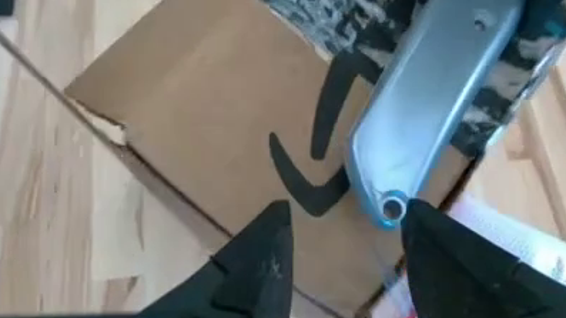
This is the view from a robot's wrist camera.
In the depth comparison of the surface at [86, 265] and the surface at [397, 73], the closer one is the surface at [397, 73].
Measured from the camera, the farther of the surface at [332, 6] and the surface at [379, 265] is the surface at [332, 6].
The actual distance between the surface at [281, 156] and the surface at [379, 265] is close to 1.8 in.
